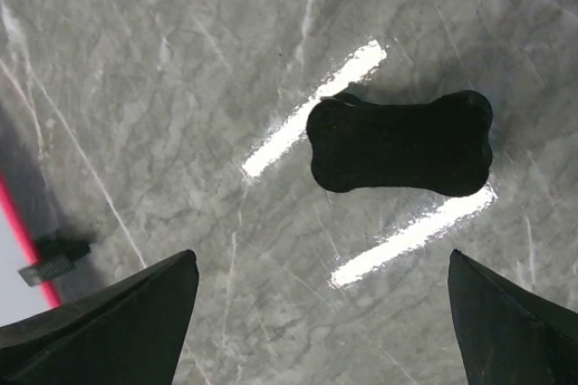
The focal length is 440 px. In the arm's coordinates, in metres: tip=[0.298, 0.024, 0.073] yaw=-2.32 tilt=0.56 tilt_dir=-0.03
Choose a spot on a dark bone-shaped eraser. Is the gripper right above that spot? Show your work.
Dark bone-shaped eraser: pixel (400, 144)
Spot straight below the gripper: (379, 191)
Offset right in the image ≈ 0.014 m
Offset up in the image ≈ 0.031 m
Image right, in the arm's axes = (cos(yaw), sin(yaw)) = (cos(-2.32), sin(-2.32)) = (-0.681, -0.732)
Image up, in the arm's axes = (-sin(yaw), cos(yaw)) = (0.732, -0.681)
Move = offset right × image right + offset up × image up = 0.014 × (-0.681, -0.732) + 0.031 × (0.732, -0.681) = (0.013, -0.031) m
Goal = tip + move = (0.298, 0.024) + (0.013, -0.031) = (0.311, -0.007) m
Distance to move = √(0.013² + (-0.031)²) = 0.034 m
Lined up (within 0.02 m)? 0.034 ≥ 0.02, so no
